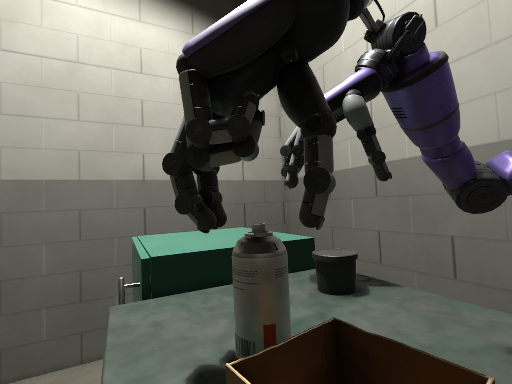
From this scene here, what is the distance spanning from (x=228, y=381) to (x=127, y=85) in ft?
7.37

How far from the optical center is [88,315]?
1.81m

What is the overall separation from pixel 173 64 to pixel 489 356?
240.1 cm

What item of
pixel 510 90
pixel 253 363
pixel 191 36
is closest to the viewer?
pixel 253 363

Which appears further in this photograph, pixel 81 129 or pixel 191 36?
pixel 191 36

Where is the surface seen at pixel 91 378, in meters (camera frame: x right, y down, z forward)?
(-0.988, 1.121, 1.623)

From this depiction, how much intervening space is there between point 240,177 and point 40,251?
148.3 centimetres

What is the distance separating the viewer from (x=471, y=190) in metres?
0.70

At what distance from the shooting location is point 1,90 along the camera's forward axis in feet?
5.50

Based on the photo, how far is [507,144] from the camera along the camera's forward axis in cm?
108.8

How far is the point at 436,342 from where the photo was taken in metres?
0.34

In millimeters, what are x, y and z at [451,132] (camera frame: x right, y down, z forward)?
(464, -141, 641)

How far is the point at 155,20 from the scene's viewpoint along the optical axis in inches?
83.49

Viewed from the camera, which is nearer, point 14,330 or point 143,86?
point 14,330

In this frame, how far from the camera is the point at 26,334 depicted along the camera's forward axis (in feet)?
5.44

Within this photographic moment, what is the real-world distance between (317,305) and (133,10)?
2.46 metres

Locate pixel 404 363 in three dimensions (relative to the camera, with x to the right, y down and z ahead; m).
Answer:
(0.104, 0.120, 0.189)

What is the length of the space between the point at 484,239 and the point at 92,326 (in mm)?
2290

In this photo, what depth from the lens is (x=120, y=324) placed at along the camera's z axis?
17.00 inches

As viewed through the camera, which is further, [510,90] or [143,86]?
[143,86]

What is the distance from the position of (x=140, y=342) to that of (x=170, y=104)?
2.04 m

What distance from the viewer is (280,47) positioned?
27.2 centimetres

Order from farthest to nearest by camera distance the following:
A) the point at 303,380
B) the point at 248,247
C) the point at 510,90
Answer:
the point at 510,90
the point at 248,247
the point at 303,380
